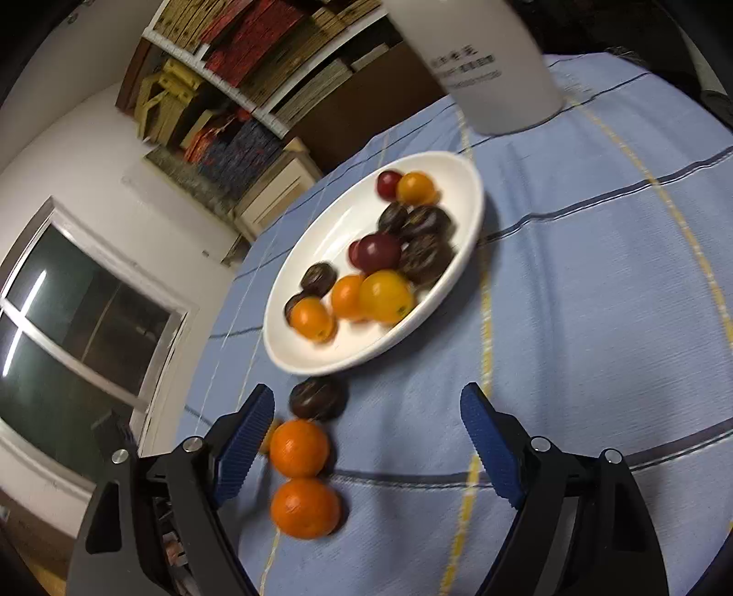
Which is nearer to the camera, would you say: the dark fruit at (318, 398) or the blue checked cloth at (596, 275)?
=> the blue checked cloth
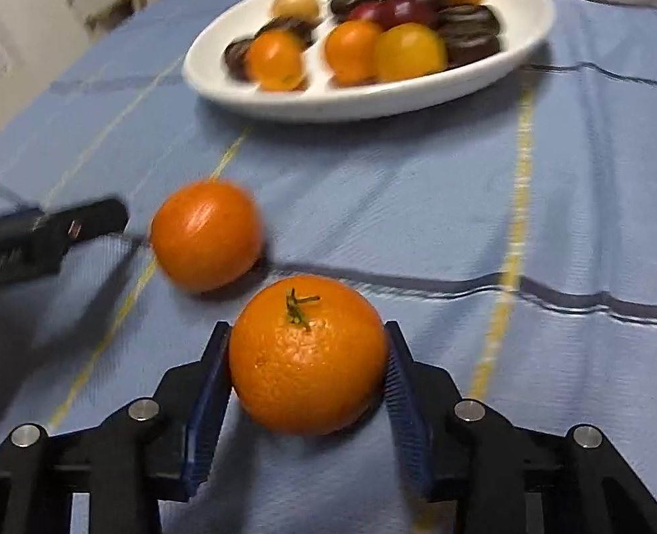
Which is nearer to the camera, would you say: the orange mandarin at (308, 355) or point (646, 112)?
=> the orange mandarin at (308, 355)
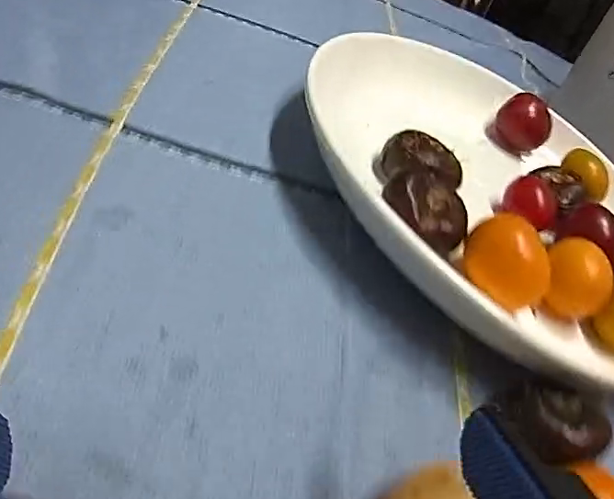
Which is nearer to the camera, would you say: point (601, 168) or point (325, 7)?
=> point (601, 168)
